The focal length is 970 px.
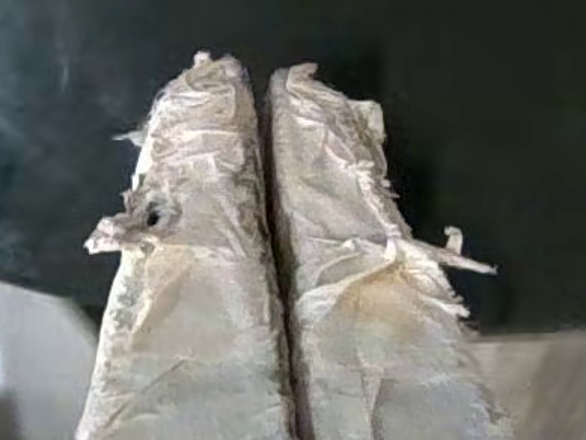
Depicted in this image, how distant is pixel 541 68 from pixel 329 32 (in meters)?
0.061

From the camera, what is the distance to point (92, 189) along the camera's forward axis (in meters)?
0.296

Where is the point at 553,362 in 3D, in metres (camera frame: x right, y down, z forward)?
(0.178, 0.099, 0.720)

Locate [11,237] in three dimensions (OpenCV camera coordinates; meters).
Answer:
(-0.090, 0.006, 0.298)

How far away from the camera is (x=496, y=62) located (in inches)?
11.29

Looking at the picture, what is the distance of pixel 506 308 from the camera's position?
29.3 centimetres

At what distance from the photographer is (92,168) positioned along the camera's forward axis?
0.969ft

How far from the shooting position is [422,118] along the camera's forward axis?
0.947ft

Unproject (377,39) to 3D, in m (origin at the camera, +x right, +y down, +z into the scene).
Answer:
(0.023, -0.053, 0.287)

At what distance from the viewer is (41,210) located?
0.298 meters

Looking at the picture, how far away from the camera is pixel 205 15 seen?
29.0 cm

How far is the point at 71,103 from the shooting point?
0.965 ft

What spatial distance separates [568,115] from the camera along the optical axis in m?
0.287
